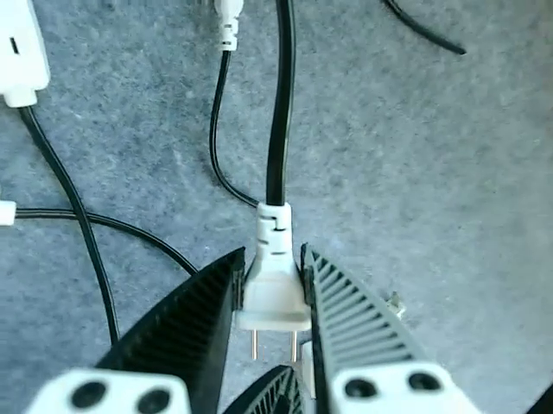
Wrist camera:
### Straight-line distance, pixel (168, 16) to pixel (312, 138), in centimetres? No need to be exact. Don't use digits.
Ten centimetres.

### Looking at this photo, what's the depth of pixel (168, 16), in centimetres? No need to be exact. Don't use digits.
Nineteen centimetres.

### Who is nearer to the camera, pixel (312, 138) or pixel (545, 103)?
Pixel (312, 138).

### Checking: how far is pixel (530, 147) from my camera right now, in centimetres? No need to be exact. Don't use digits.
Thirty-three centimetres.

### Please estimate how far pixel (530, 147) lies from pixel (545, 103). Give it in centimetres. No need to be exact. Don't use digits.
Four centimetres.

